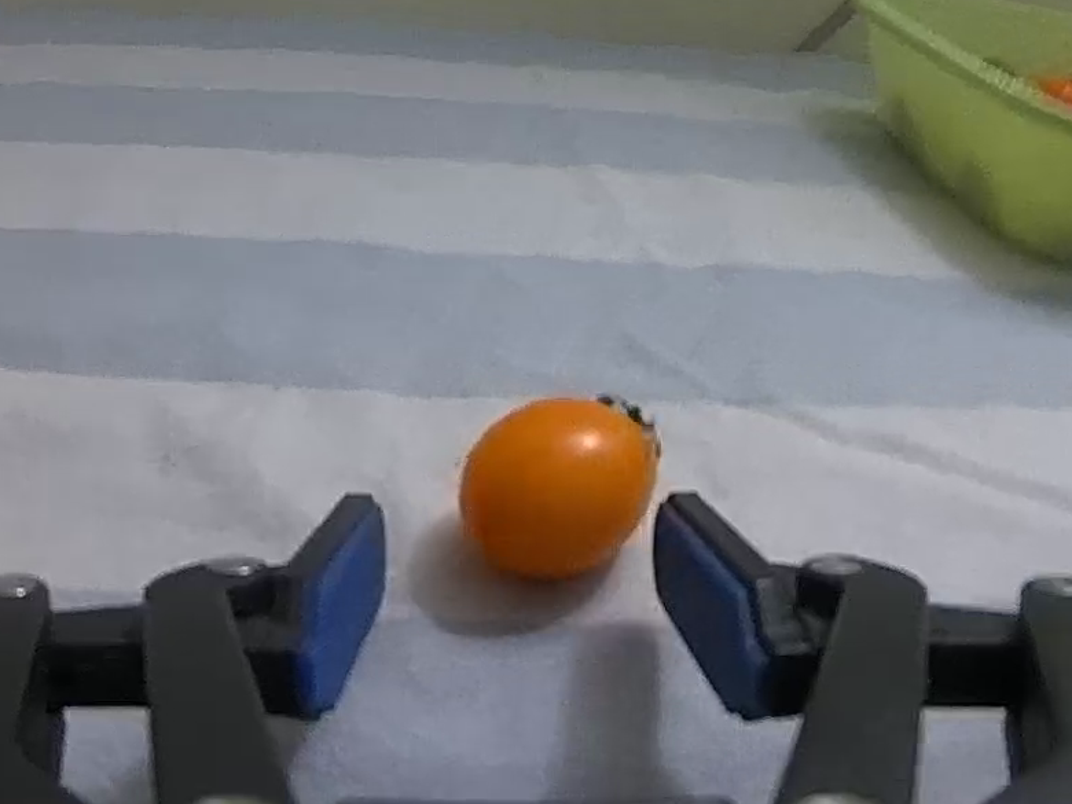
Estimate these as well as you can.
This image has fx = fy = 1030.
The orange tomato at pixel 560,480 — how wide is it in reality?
0.031 m

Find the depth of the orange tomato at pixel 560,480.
0.160 m

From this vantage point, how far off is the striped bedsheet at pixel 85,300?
0.228 m

